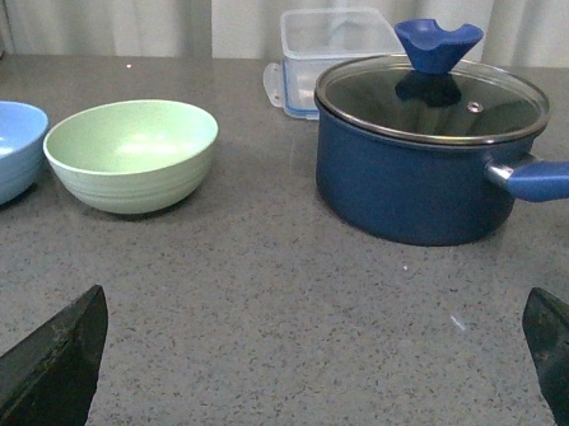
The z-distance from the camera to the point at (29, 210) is 39.9 centimeters.
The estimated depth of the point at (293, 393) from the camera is 26.6 centimeters.
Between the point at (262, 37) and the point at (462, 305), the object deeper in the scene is the point at (262, 37).
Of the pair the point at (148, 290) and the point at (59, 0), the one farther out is the point at (59, 0).
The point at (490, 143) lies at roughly 32.0 centimeters from the camera.
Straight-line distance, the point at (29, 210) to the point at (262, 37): 45.4 centimeters.
